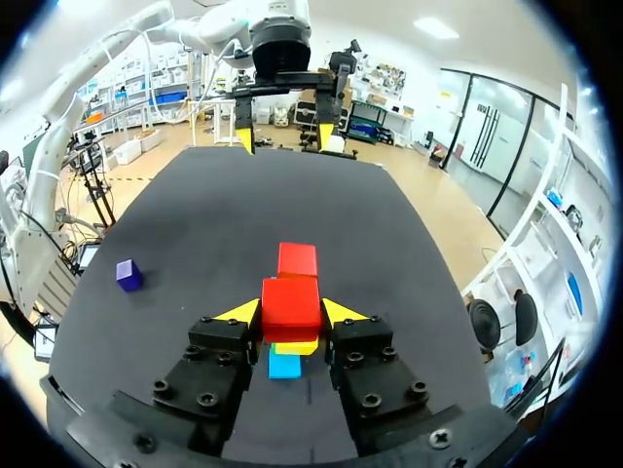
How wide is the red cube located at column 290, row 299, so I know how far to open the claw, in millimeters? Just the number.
28

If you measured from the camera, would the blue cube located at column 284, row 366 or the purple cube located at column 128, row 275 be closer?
blue cube

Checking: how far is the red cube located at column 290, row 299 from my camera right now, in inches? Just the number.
3.9

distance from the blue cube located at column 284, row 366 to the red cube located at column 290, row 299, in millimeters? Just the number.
117

